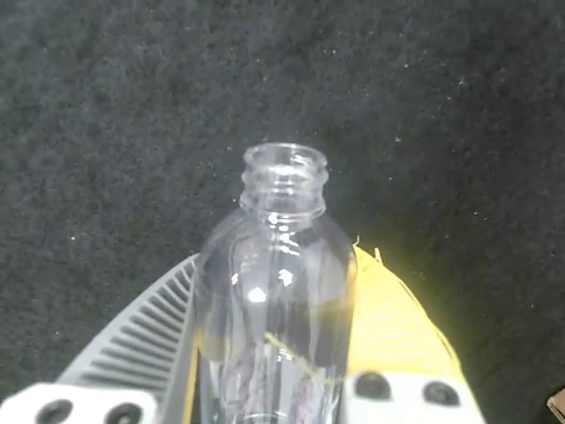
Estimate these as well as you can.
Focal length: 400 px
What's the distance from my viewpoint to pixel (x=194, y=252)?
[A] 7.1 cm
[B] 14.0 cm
B
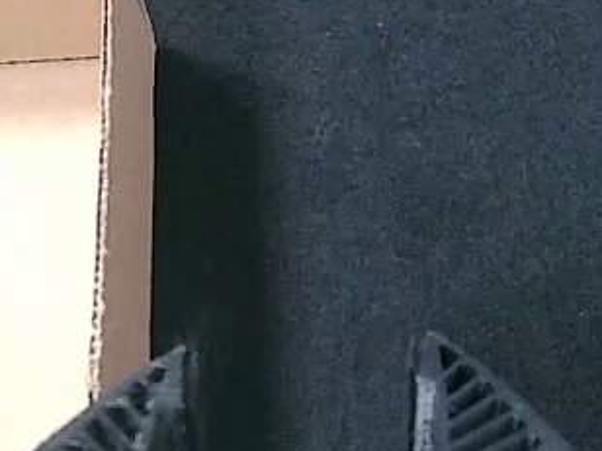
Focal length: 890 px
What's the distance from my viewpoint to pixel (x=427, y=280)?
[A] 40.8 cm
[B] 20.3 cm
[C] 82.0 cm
B
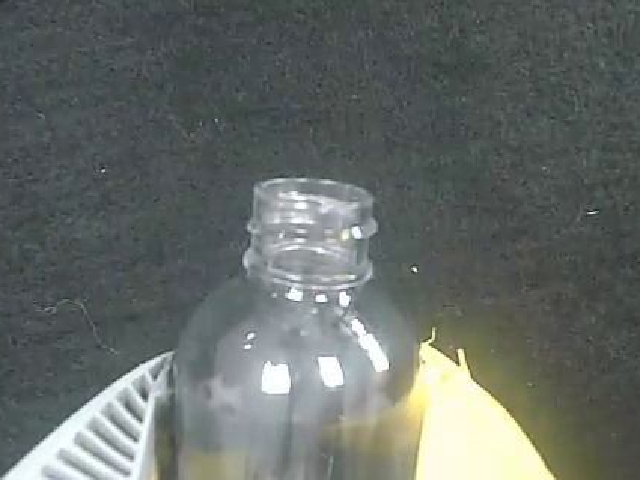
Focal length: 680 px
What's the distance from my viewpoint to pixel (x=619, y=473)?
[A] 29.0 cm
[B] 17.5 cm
B
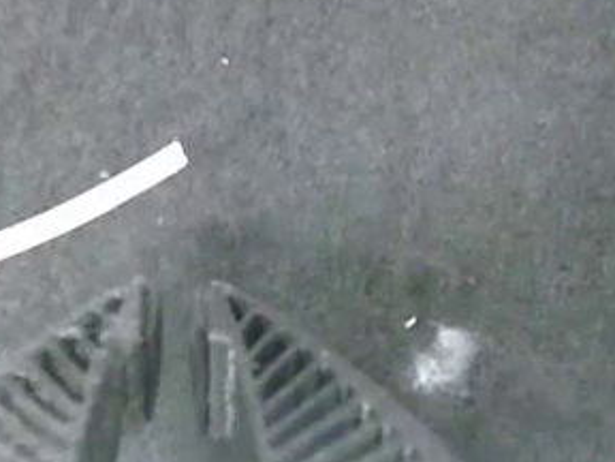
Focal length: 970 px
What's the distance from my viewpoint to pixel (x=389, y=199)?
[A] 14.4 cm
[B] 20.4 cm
A
